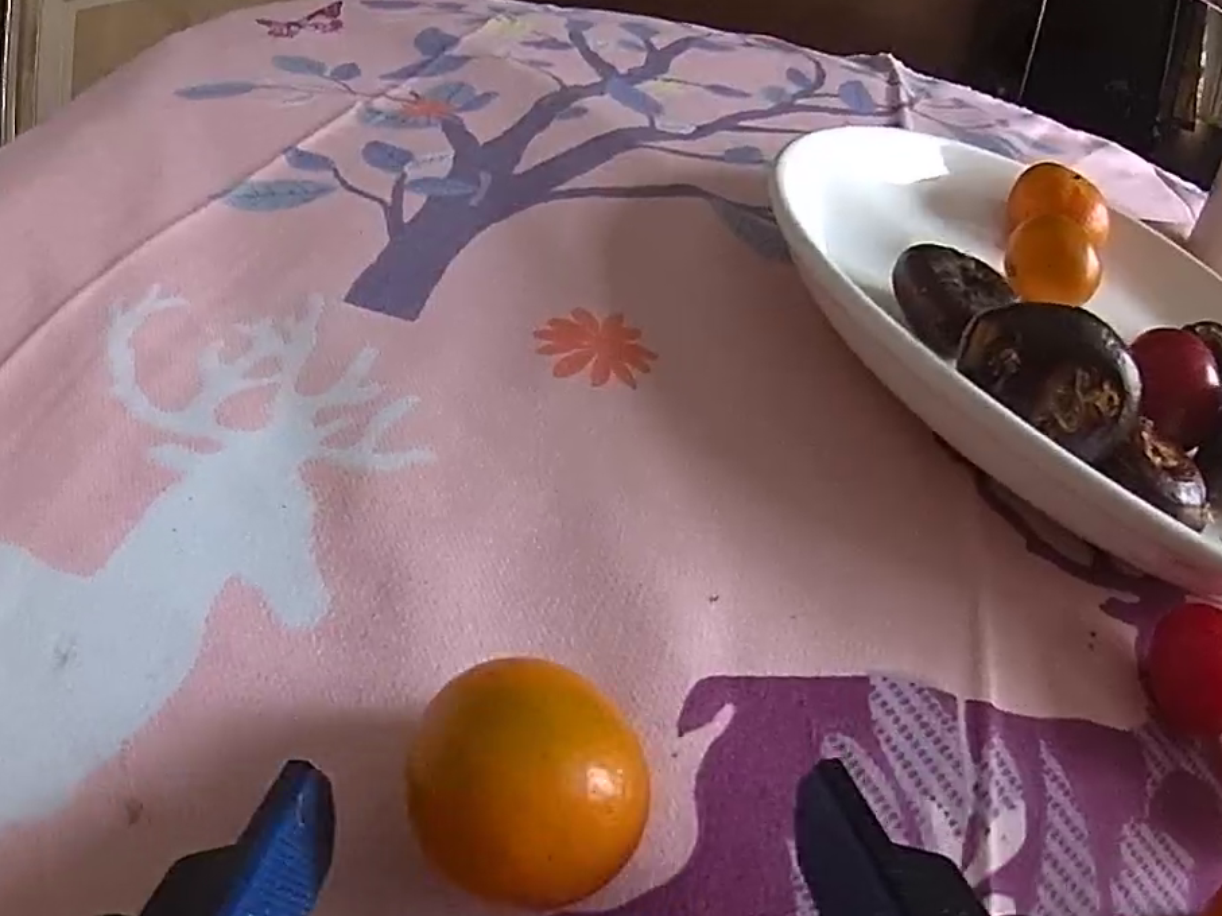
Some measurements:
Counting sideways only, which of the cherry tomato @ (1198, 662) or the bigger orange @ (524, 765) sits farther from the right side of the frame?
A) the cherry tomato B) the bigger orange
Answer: B)
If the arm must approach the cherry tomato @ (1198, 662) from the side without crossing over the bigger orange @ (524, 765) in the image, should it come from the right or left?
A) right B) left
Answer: A)
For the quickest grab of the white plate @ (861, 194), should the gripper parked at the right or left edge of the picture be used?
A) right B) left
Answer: A)
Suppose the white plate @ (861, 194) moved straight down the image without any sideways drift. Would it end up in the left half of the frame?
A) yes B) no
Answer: B)
